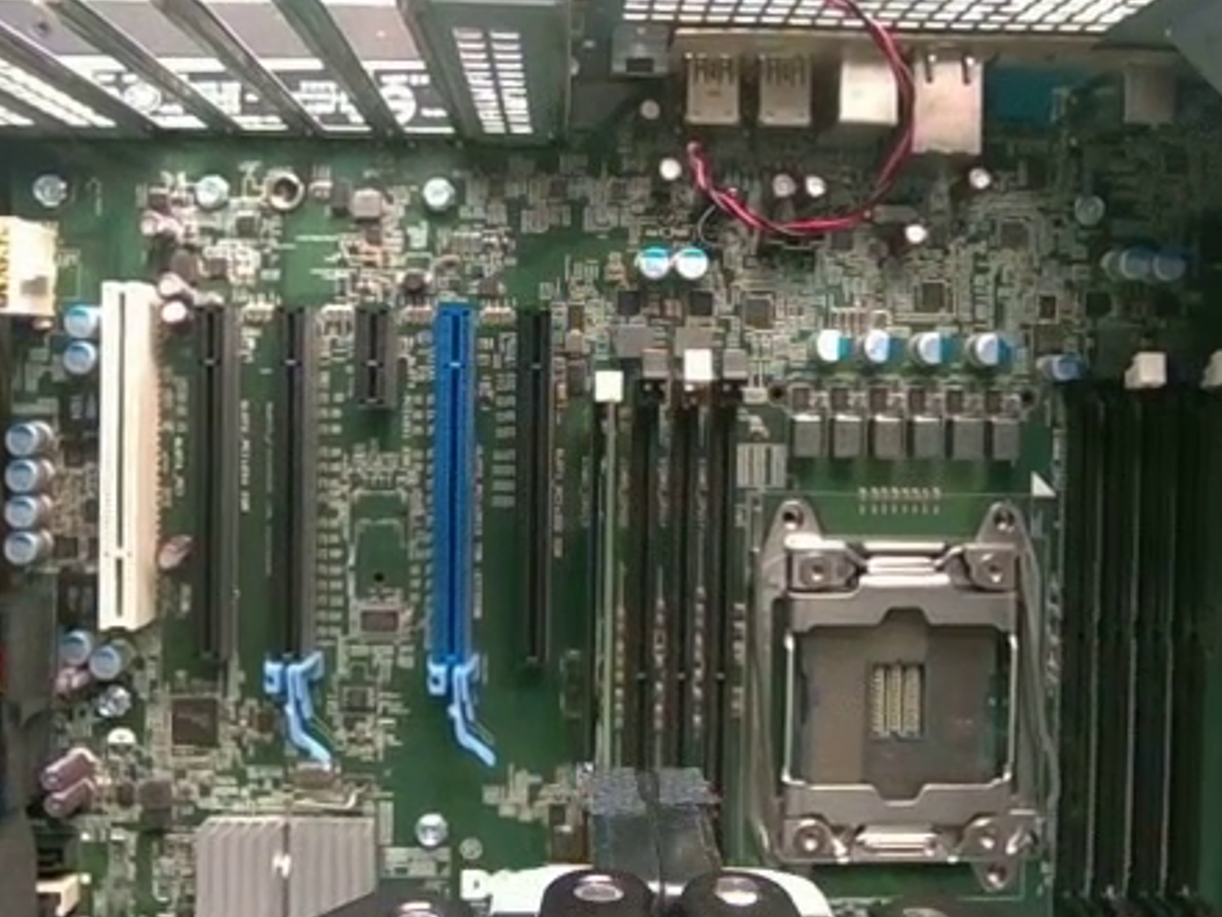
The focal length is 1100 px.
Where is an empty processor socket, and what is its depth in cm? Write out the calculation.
Position in the image: (896, 688)
Edges: (889, 541), (900, 859)
Span in the image = √((900 − 889)² + (859 − 541)²) = 318 px
Actual span ≈ 8.3 cm
Distance = focal length × actual span ÷ span in the image = 1100 × 8.3 ÷ 318 = 28.7 cm
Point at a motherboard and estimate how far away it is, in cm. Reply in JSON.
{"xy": [541, 272], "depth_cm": 28.4}
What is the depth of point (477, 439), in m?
0.284
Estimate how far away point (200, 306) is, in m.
0.274
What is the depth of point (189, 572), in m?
0.281
